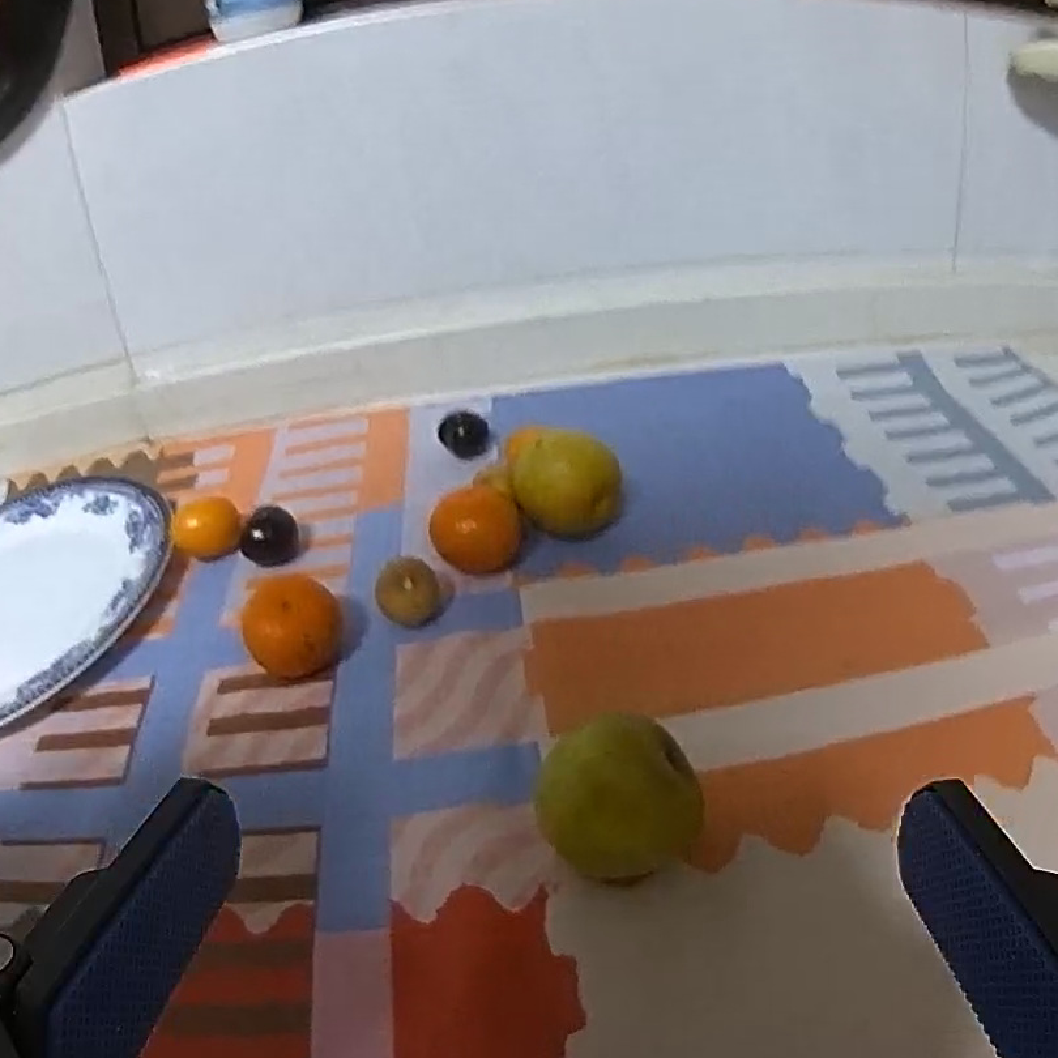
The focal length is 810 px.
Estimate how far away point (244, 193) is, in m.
0.43
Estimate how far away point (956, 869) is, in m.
0.09
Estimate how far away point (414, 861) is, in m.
0.24
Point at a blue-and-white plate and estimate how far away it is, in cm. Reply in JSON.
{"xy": [30, 592], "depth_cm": 36.9}
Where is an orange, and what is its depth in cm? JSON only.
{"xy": [291, 615], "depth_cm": 30.0}
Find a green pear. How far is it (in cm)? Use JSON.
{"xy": [618, 792], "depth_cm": 21.2}
